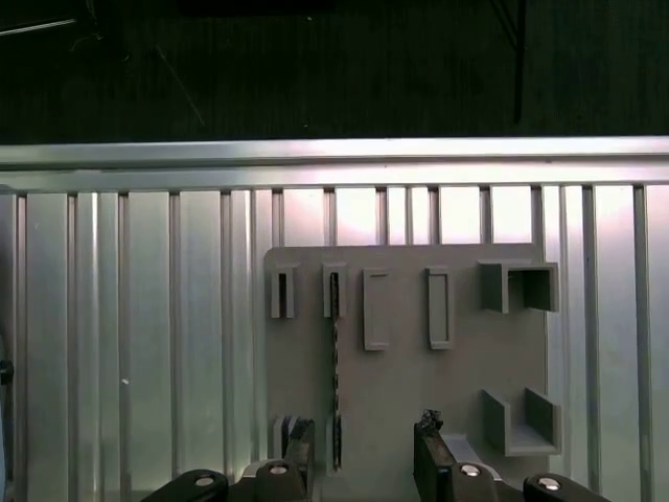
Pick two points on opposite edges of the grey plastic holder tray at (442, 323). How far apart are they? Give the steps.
Real span: about 20.7 cm
Edges: (268, 375), (545, 370)
Span in pixels = sqrt((545 - 268)^2 + (375 - 370)^2) = 277 px
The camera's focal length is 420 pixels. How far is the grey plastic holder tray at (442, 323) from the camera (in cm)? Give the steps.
Depth = focal length * real span / span in pixels = 420 * 20.7 / 277 = 31.4 cm
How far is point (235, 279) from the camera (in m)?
0.315
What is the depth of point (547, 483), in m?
0.100
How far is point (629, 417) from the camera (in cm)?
31.2
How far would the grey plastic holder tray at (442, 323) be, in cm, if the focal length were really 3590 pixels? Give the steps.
Depth = focal length * real span / span in pixels = 3590 * 20.7 / 277 = 268.3 cm
